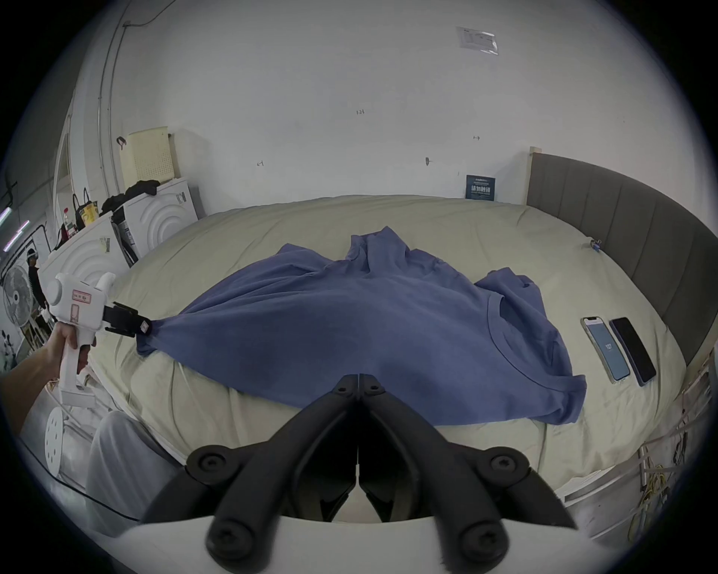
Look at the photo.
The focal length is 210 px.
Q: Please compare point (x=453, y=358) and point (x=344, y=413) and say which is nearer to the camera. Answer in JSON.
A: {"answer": "point (x=344, y=413)"}
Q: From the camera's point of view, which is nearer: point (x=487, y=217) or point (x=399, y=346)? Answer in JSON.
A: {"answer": "point (x=399, y=346)"}
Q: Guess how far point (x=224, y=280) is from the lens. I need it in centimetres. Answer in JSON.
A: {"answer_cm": 42}
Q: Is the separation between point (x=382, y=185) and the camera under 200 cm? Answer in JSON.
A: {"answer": true}
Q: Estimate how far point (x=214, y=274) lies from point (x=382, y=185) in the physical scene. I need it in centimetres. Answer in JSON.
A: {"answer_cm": 96}
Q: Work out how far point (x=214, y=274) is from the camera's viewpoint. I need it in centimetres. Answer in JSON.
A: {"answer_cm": 47}
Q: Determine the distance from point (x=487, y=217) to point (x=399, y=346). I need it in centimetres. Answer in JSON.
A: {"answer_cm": 66}
